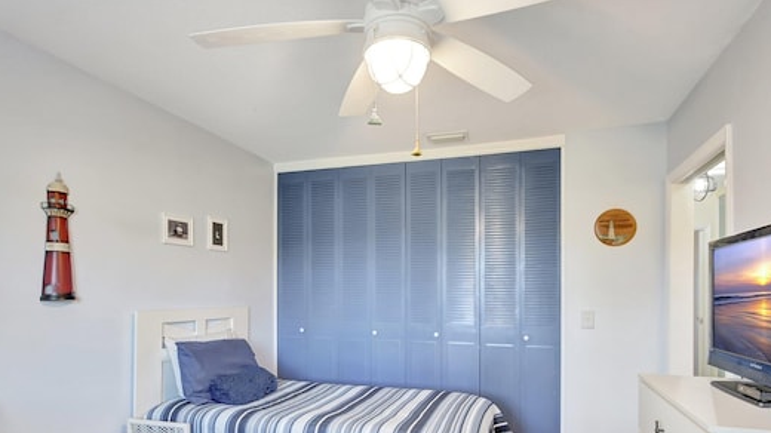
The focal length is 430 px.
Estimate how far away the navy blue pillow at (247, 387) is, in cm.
250.2
